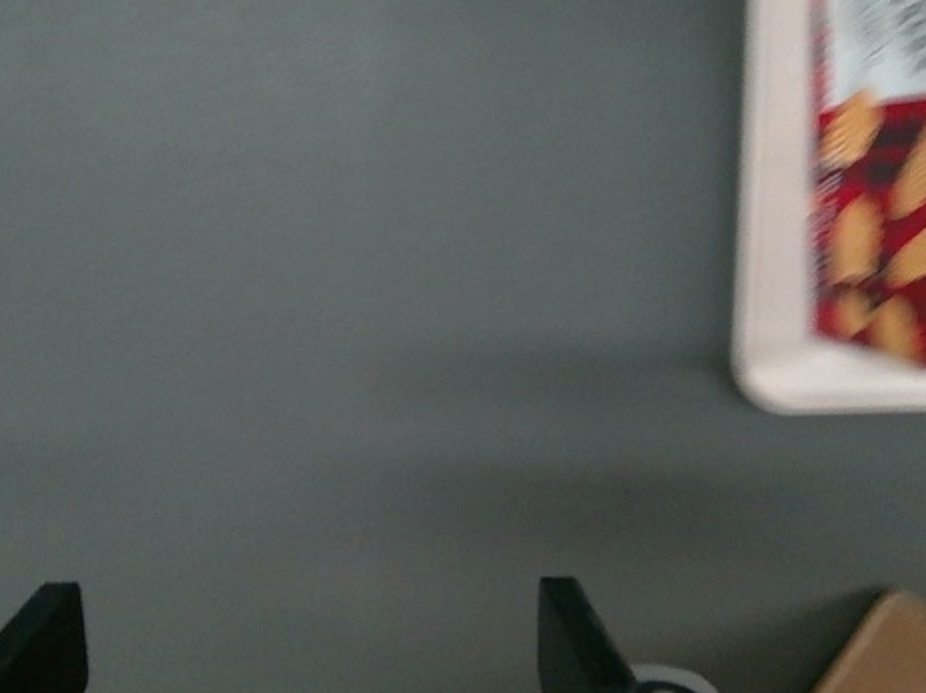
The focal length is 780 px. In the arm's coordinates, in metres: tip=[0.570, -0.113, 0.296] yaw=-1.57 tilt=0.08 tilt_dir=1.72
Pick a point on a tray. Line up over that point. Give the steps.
Tray: pixel (794, 373)
Where the gripper would land: (379, 338)
Gap right in the picture ≈ 0.236 m
Gap up in the picture ≈ -0.019 m
Picture right, in the arm's axes = (cos(yaw), sin(yaw)) = (cos(-1.57), sin(-1.57)) = (0.001, -1.000)
Picture up, in the arm's axes = (-sin(yaw), cos(yaw)) = (1.000, 0.001)
Move = gap right × picture right + gap up × picture up = 0.236 × (0.001, -1.000) + (-0.019) × (1.000, 0.001) = (-0.019, -0.236) m
Target = tip + move = (0.570, -0.113) + (-0.019, -0.236) = (0.551, -0.349) m
Distance to move = √((-0.019)² + (-0.236)²) = 0.237 m
Lined up before the move (within 0.02 m)? 0.237 ≥ 0.02, so no
